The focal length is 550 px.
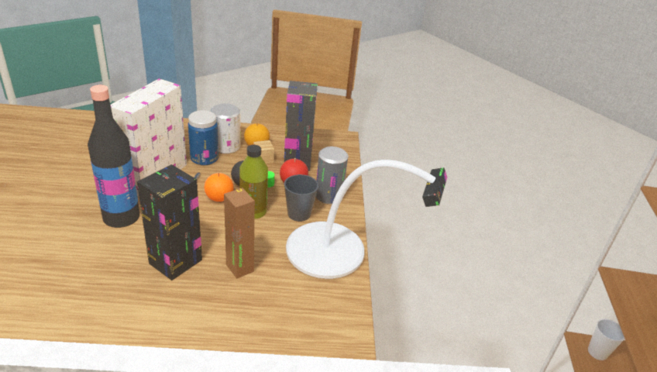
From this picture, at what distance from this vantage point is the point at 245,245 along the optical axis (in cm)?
101.7

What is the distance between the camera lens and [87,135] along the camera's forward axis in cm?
141.3

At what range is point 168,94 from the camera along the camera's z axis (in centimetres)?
118.8

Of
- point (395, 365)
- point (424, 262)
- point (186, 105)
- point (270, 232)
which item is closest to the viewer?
point (395, 365)

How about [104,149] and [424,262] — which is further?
[424,262]

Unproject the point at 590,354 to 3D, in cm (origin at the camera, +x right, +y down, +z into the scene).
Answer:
(84.4, 54.2, 175.5)

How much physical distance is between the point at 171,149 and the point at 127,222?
0.211m

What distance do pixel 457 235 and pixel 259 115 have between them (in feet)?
3.650

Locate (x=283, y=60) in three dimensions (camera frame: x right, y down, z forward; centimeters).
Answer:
(-21.8, -61.6, 266.6)

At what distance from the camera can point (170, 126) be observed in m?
1.231

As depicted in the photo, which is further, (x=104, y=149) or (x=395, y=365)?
(x=104, y=149)

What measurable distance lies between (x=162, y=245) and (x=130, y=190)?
18.3 cm

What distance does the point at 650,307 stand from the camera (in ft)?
5.012

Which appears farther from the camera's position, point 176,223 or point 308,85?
point 308,85

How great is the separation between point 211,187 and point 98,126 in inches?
10.85

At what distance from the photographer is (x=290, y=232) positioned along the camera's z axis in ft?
3.855

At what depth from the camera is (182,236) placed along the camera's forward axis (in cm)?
100.3

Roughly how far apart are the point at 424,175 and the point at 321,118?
1.636m

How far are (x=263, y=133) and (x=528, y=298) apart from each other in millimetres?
1541

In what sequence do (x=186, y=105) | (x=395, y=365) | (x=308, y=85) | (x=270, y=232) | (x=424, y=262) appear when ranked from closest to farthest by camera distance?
1. (x=395, y=365)
2. (x=270, y=232)
3. (x=308, y=85)
4. (x=424, y=262)
5. (x=186, y=105)

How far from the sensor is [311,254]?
3.610 feet

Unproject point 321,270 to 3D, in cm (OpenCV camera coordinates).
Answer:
(-1.4, 16.5, 106.7)

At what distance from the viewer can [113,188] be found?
3.547ft
